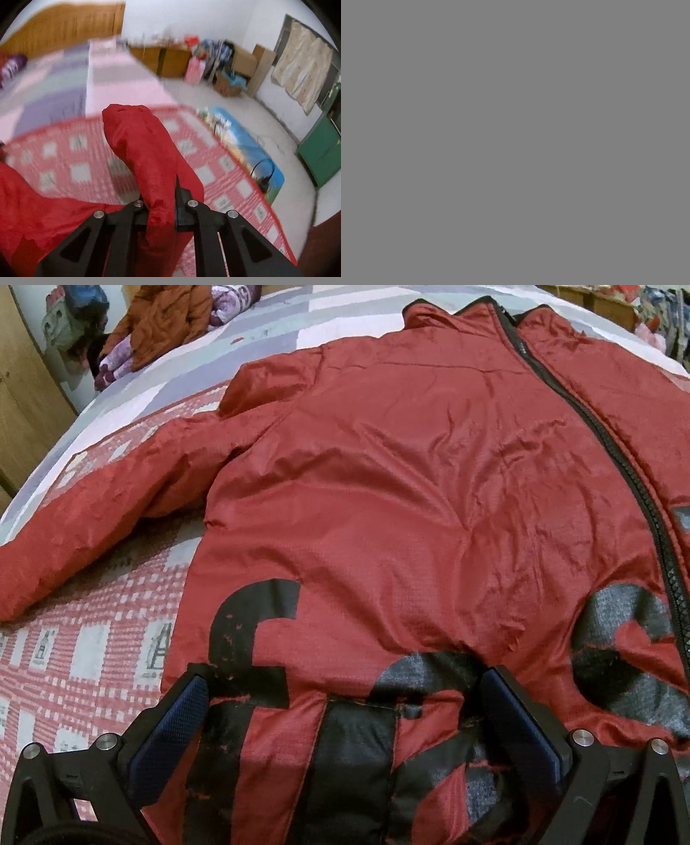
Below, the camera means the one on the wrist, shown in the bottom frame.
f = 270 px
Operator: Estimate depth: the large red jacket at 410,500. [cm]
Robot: Somewhere near 11.7 cm.
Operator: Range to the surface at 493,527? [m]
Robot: Maybe 0.102 m.
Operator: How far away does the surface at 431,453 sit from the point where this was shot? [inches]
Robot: Close to 4.8 in.
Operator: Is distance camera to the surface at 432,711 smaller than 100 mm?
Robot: yes
